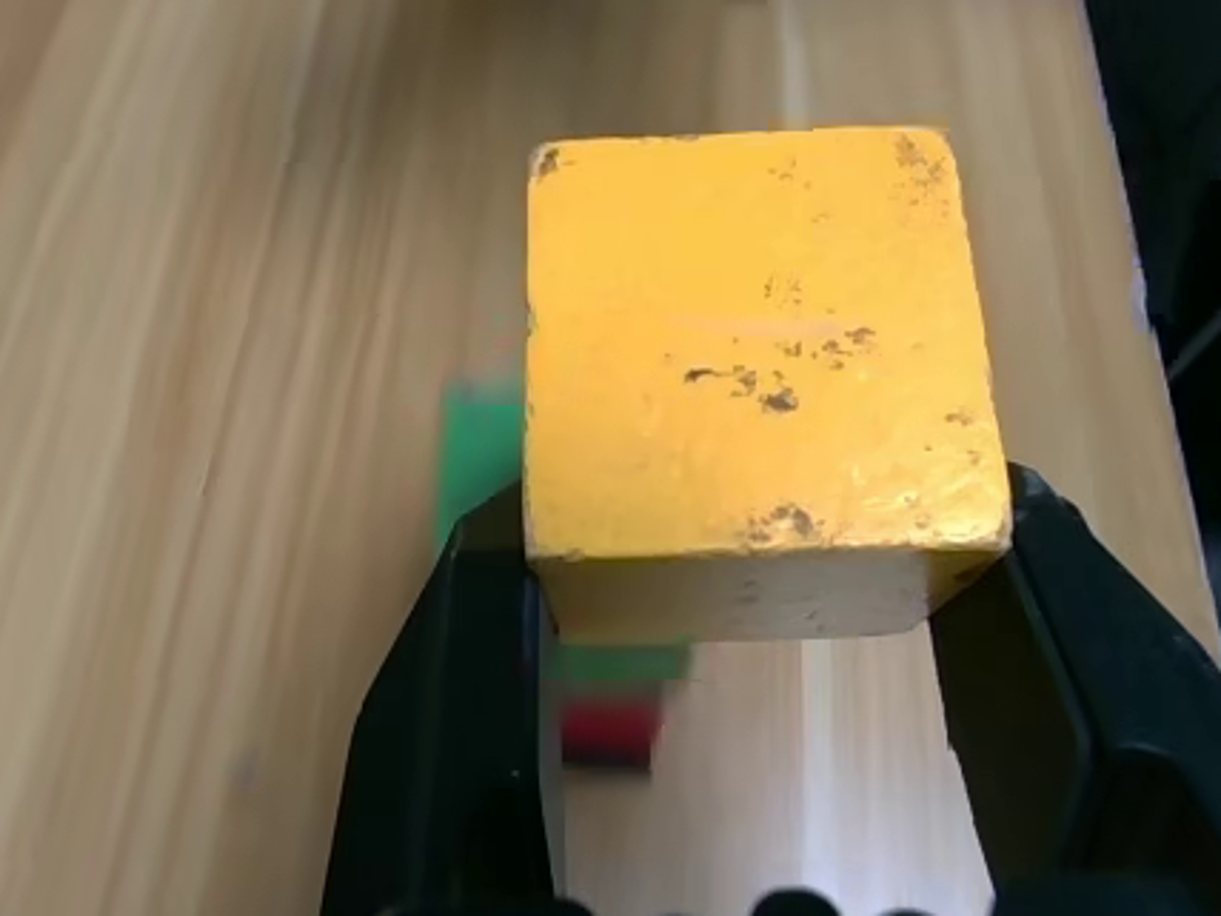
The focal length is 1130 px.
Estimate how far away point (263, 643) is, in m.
0.243
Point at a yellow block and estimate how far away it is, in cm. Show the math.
Pixel: (757, 378)
Opposite edges: (524, 397), (991, 374)
Apparent size = √((991 − 524)² + (397 − 374)²) = 468 px
Real size ≈ 4.1 cm
Distance from the camera = focal length × real size / apparent size = 1130 × 4.1 / 468 = 9.9 cm
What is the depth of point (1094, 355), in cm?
27.4
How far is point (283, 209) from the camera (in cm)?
29.3
